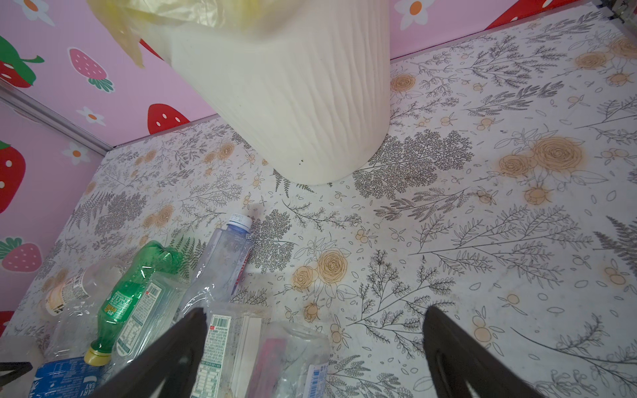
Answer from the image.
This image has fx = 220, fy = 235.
Say someone nudges the yellow cap near (x=96, y=358) straight toward the middle of the picture. Would it slide right or left?
Right.
For a person standing where the camera is and facing the same way, which hand, right or left, is nearer to the yellow cap near (x=96, y=358)?
Left.
